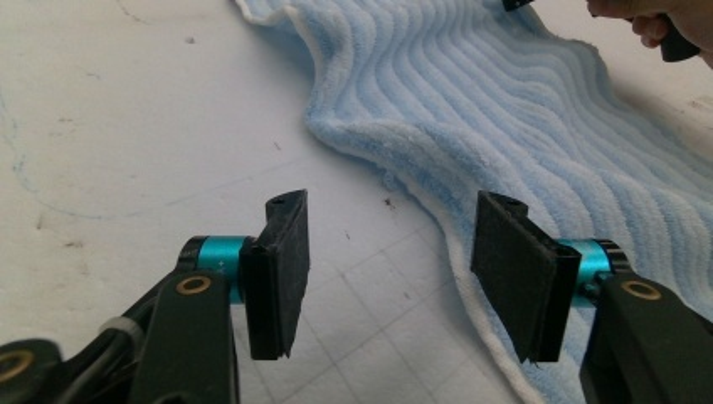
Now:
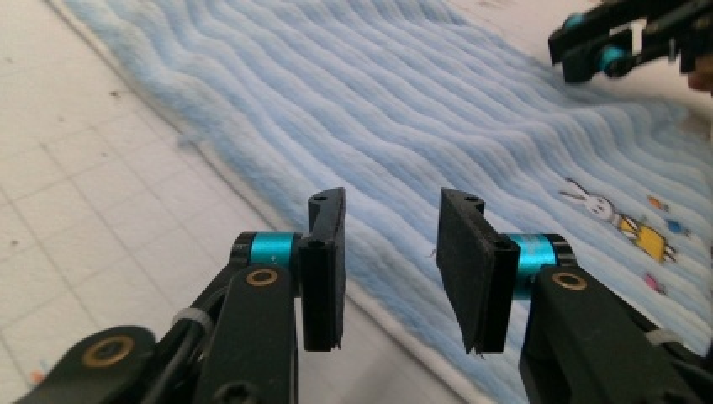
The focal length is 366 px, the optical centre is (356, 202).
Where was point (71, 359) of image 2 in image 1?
on the gripper
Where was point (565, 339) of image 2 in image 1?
on the gripper
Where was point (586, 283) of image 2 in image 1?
on the gripper
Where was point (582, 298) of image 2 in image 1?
on the gripper
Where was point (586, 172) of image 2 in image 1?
out of view
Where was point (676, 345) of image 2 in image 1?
on the gripper
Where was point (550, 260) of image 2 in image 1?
on the gripper
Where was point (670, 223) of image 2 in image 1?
out of view
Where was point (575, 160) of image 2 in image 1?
out of view
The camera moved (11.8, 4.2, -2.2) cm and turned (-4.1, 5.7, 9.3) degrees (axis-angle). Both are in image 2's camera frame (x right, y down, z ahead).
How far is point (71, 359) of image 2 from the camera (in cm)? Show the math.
Same point in image 1: it moves with the camera, so can't triangulate
Depth by eye ≈ 5.0 cm
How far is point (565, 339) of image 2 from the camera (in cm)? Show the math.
Same point in image 1: it moves with the camera, so can't triangulate
Depth by eye ≈ 5.8 cm
